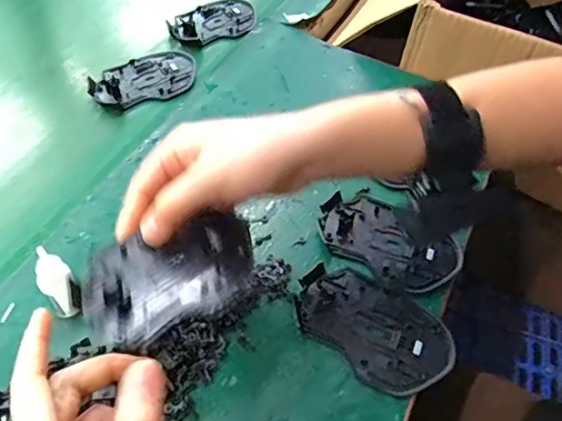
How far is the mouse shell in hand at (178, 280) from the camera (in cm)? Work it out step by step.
Endpoints: (84, 318), (249, 232)
Actual size ≈ 11.3 cm
Apparent size = √((249 − 84)² + (318 − 232)²) = 186 px
Focal length ≈ 510 px
Depth = focal length × actual size / apparent size = 510 × 11.3 / 186 = 31.0 cm
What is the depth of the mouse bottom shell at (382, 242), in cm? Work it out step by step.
Endpoints: (321, 206), (451, 278)
Actual size ≈ 12.3 cm
Apparent size = √((451 − 321)² + (278 − 206)²) = 149 px
Depth = focal length × actual size / apparent size = 510 × 12.3 / 149 = 42.1 cm
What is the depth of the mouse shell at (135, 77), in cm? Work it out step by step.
Endpoints: (87, 93), (196, 67)
Actual size ≈ 12.0 cm
Apparent size = √((196 − 87)² + (93 − 67)²) = 112 px
Depth = focal length × actual size / apparent size = 510 × 12.0 / 112 = 54.6 cm
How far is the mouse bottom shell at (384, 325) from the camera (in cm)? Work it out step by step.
Endpoints: (313, 278), (435, 383)
Actual size ≈ 11.8 cm
Apparent size = √((435 − 313)² + (383 − 278)²) = 161 px
Depth = focal length × actual size / apparent size = 510 × 11.8 / 161 = 37.4 cm
